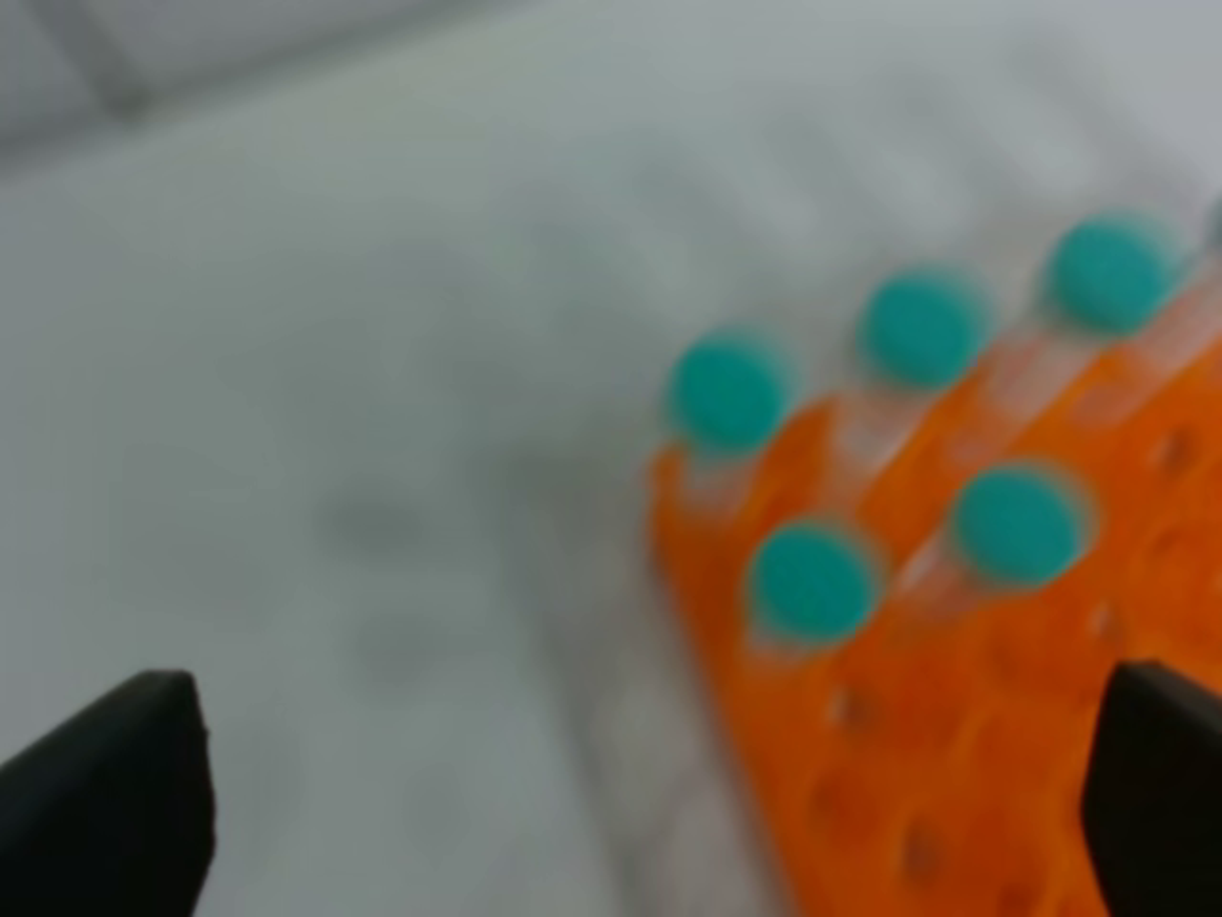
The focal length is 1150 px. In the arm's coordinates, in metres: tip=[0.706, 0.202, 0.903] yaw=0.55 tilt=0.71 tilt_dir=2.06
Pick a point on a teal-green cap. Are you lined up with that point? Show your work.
Teal-green cap: pixel (1020, 520)
Spot straight below the gripper: (608, 793)
Offset right in the image ≈ 0.064 m
Offset up in the image ≈ 0.039 m
Image right, in the arm's axes = (cos(yaw), sin(yaw)) = (cos(0.55), sin(0.55)) = (0.853, 0.523)
Image up, in the arm's axes = (-sin(yaw), cos(yaw)) = (-0.523, 0.853)
Move = offset right · image right + offset up · image up = 0.064 · (0.853, 0.523) + 0.039 · (-0.523, 0.853) = (0.034, 0.067) m
New position = tip + move = (0.706, 0.202) + (0.034, 0.067) = (0.740, 0.269) m
Length of the move = √(0.034² + 0.067²) = 0.075 m
Lined up (within 0.02 m)? 0.075 ≥ 0.02, so no
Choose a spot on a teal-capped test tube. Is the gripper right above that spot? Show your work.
Teal-capped test tube: pixel (732, 383)
Spot straight below the gripper: (608, 793)
Offset right in the image ≈ 0.022 m
Offset up in the image ≈ 0.072 m
Image right, in the arm's axes = (cos(yaw), sin(yaw)) = (cos(0.55), sin(0.55)) = (0.853, 0.523)
Image up, in the arm's axes = (-sin(yaw), cos(yaw)) = (-0.523, 0.853)
Move = offset right · image right + offset up · image up = 0.022 · (0.853, 0.523) + 0.072 · (-0.523, 0.853) = (-0.019, 0.073) m
New position = tip + move = (0.706, 0.202) + (-0.019, 0.073) = (0.687, 0.275) m
Length of the move = √((-0.019)² + 0.073²) = 0.075 m
Lined up (within 0.02 m)? 0.075 ≥ 0.02, so no
